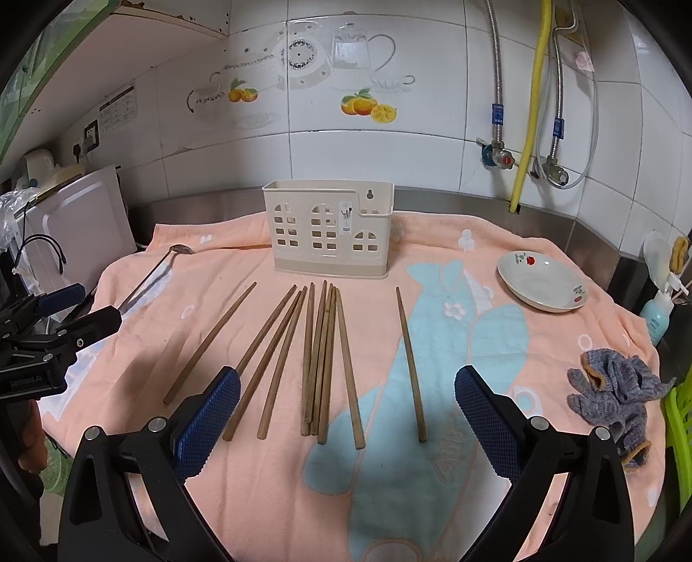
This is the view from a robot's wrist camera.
- the point at column 485, row 420/the point at column 382, row 172 farther from lens: point at column 382, row 172
- the towel @ column 433, row 497 distance from viewpoint (meters): 0.161
- the point at column 235, row 128 distance to camera (meters): 0.426
- the holder @ column 329, row 229 distance from lens (meters): 0.381
- camera-nearest of the point at column 372, row 352 and the point at column 536, row 284: point at column 372, row 352
- the point at column 165, row 340 distance from viewpoint (meters): 0.302
